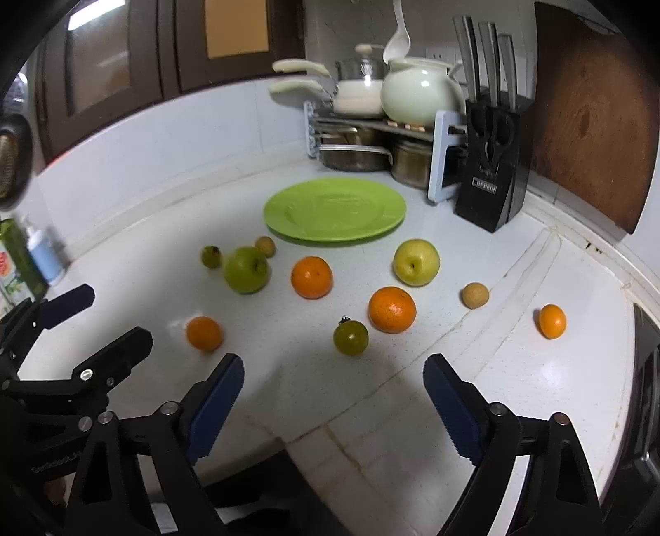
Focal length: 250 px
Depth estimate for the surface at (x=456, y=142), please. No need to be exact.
About 34 cm
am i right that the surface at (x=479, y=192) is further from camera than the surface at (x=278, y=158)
Nope
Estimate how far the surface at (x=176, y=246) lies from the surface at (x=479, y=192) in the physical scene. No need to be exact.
About 49 cm
